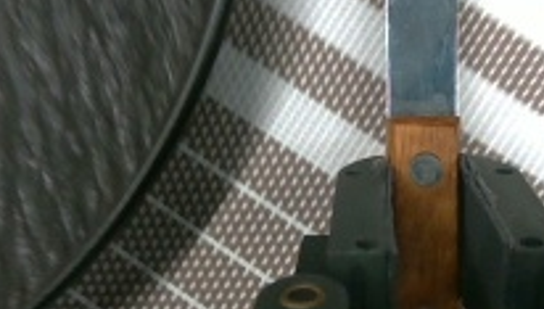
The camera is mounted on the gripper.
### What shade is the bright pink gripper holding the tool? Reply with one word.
Black

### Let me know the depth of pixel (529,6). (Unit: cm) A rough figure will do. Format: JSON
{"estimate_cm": 12}

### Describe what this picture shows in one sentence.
A dark gripper holds a wooden-handled tool with a flat metal blade above a brown and white woven surface, beside a dark, textured object with a curved rim.

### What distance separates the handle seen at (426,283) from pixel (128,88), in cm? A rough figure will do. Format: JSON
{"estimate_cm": 7}

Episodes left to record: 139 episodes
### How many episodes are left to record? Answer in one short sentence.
There are 139 episodes left to record.

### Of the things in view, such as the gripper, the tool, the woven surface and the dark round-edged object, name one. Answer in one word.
Gripper

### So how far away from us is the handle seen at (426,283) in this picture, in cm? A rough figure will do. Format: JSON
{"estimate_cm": 9}

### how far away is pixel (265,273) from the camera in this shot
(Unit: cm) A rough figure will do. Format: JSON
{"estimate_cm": 13}

